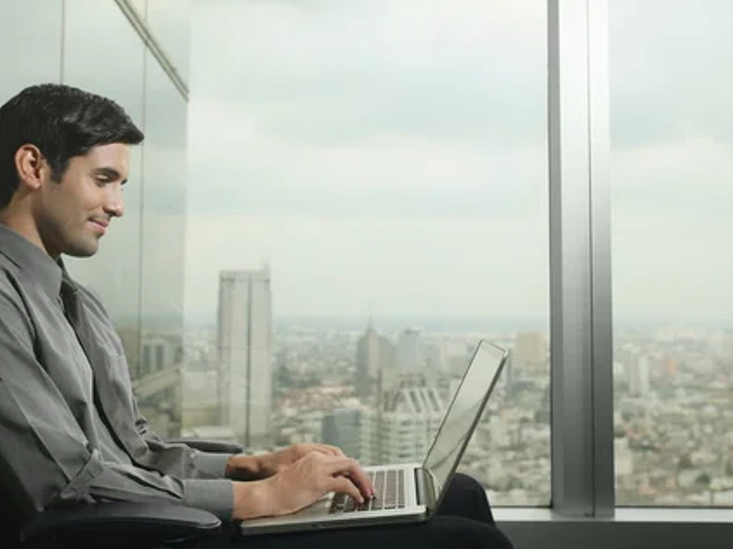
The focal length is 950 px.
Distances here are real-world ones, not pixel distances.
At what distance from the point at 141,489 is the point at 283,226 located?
3.89 feet

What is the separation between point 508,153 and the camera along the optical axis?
2567mm

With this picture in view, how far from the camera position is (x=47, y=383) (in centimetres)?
144

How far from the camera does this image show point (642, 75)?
2557 millimetres

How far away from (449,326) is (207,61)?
97 cm

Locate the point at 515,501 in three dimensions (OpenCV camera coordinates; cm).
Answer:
(40, 60, 257)

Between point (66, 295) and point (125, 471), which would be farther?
point (66, 295)

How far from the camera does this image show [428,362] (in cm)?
255

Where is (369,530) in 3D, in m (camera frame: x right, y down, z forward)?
(0.01, 0.40, 1.51)

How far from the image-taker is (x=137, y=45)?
256 cm

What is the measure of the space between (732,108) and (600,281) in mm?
590

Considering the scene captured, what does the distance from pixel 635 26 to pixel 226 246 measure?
4.08 feet

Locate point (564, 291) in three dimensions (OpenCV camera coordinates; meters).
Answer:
(0.51, 0.04, 2.50)

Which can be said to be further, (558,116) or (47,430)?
(558,116)

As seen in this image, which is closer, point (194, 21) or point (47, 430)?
point (47, 430)

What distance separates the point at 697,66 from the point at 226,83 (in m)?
1.26

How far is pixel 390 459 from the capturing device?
255 cm

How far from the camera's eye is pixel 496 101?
8.41ft

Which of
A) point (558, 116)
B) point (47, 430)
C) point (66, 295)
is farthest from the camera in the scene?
point (558, 116)

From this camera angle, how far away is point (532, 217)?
257 centimetres

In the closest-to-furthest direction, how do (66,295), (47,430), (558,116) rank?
(47,430), (66,295), (558,116)

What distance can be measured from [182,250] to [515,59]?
1030mm

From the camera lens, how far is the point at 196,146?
8.37 ft
